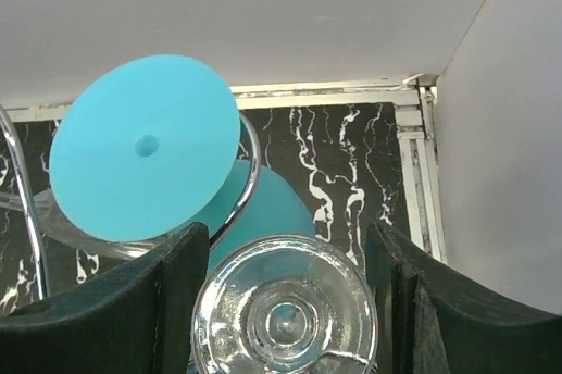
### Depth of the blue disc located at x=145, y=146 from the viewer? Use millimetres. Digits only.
160

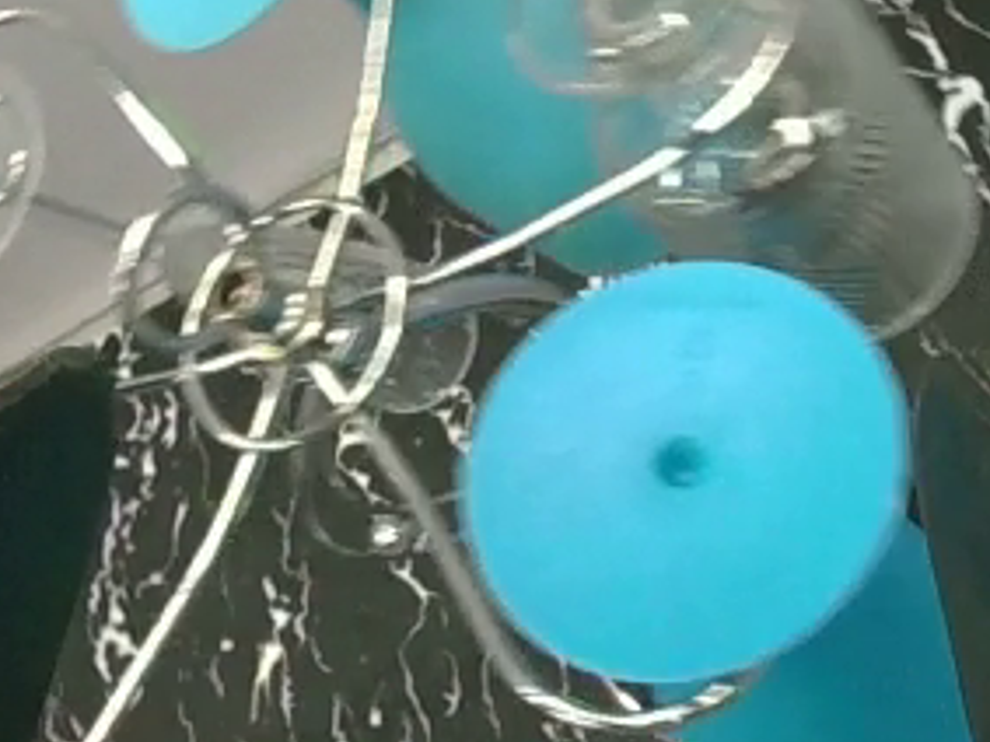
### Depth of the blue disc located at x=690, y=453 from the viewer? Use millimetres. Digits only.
235

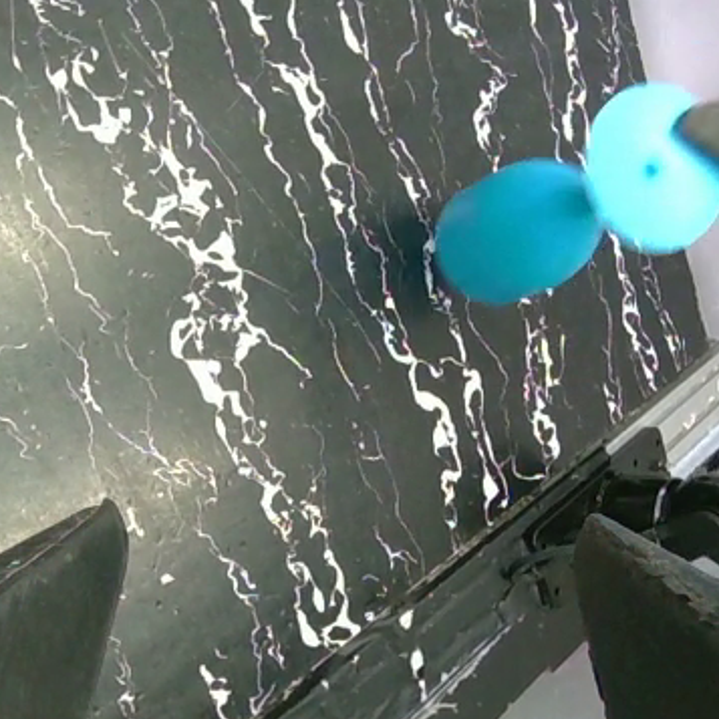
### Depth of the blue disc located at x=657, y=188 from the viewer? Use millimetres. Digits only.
361

